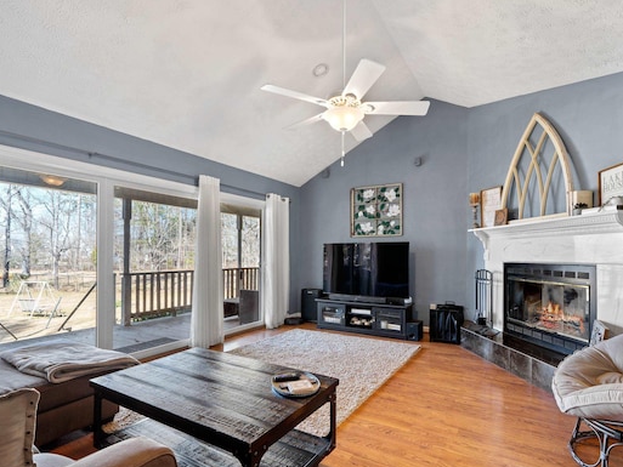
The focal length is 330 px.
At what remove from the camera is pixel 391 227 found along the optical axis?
5.04 m

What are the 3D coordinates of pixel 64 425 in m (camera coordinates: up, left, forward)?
(-1.16, 1.47, 2.09)

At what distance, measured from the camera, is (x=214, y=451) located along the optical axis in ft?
6.06

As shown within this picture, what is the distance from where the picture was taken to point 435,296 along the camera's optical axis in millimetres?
4601

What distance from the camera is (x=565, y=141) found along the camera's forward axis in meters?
3.01

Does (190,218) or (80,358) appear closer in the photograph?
(80,358)

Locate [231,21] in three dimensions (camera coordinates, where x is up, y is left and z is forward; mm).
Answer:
(1723, 635, 2753)

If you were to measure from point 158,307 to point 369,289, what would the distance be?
9.20ft

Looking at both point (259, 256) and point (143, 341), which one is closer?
point (143, 341)

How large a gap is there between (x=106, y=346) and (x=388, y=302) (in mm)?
3345

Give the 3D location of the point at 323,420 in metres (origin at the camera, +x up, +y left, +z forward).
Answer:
(-1.31, -0.09, 2.26)

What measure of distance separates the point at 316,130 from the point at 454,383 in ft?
11.7

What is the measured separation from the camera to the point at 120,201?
12.0ft

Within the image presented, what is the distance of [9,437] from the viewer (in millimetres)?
924

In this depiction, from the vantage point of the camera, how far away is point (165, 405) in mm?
1607

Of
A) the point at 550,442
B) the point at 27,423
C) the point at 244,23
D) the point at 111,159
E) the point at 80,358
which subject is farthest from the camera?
the point at 111,159

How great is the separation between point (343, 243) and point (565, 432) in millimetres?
3647

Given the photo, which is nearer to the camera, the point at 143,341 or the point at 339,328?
the point at 143,341

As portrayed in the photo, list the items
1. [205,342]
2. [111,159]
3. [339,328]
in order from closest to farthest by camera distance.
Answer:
[111,159] → [205,342] → [339,328]

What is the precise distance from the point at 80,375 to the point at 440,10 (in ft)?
12.4

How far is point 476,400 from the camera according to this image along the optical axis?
2.48 m

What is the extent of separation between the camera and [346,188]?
549 cm

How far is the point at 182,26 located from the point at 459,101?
11.2 ft
